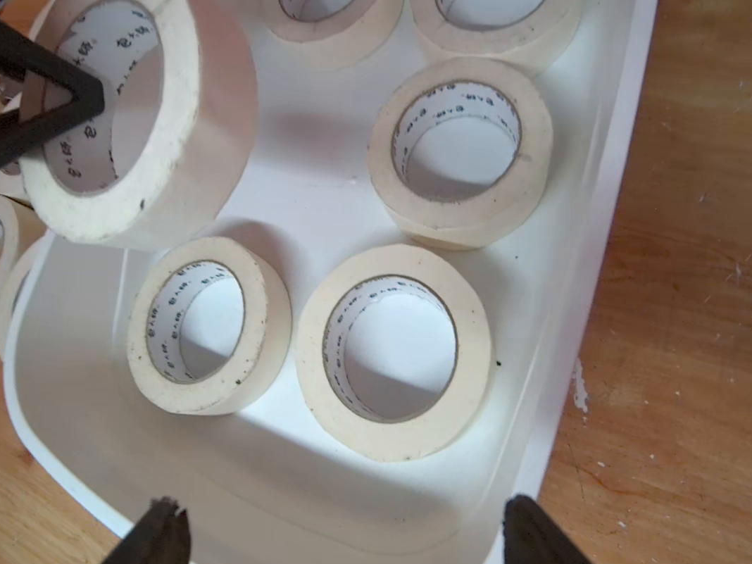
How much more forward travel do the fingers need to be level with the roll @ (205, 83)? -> about 13.7 cm
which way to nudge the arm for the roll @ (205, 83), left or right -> left
